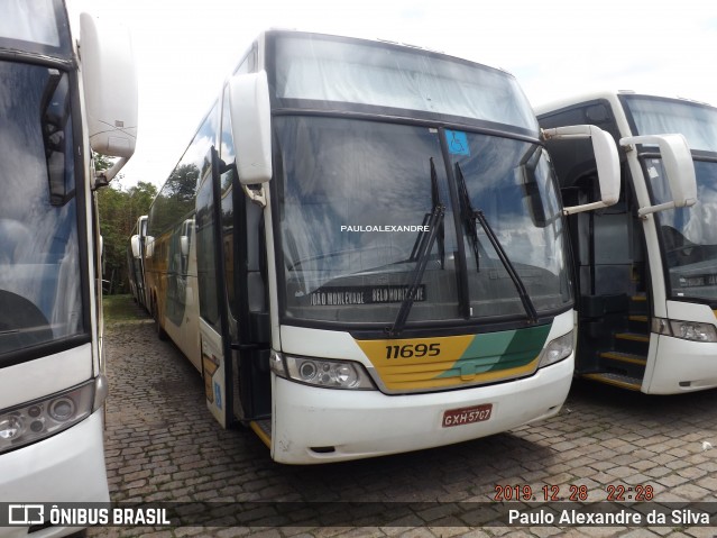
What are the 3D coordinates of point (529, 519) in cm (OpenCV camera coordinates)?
(114, 168, 358)

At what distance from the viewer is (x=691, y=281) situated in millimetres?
5321

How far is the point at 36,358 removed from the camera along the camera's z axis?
259 cm

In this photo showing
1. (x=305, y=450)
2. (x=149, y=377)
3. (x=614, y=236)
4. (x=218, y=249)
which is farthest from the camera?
(x=149, y=377)

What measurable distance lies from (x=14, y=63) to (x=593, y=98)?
5.53 meters

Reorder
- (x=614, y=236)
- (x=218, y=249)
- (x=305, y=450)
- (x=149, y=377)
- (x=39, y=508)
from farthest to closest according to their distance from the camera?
1. (x=149, y=377)
2. (x=614, y=236)
3. (x=218, y=249)
4. (x=305, y=450)
5. (x=39, y=508)

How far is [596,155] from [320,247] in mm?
2730

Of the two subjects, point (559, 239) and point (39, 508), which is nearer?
point (39, 508)

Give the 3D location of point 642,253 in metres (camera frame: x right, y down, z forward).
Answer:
(2.92, -0.16, 5.48)

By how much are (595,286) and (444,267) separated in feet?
10.4

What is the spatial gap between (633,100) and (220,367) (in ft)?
16.6

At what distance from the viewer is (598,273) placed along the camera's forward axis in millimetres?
6208

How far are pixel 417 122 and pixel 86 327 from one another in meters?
2.63

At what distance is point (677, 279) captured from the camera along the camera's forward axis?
17.3ft

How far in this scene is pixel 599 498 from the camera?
3852 millimetres

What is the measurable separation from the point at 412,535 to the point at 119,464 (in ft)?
9.11

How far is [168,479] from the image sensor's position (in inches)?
172

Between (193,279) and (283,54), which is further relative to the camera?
(193,279)

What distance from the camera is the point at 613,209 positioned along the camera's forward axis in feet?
20.4

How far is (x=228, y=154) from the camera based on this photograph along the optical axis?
4.50 meters

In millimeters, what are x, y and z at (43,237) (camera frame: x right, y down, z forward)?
(-1627, -162, 2754)

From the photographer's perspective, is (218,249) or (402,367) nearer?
(402,367)

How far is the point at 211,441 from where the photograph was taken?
17.1 feet
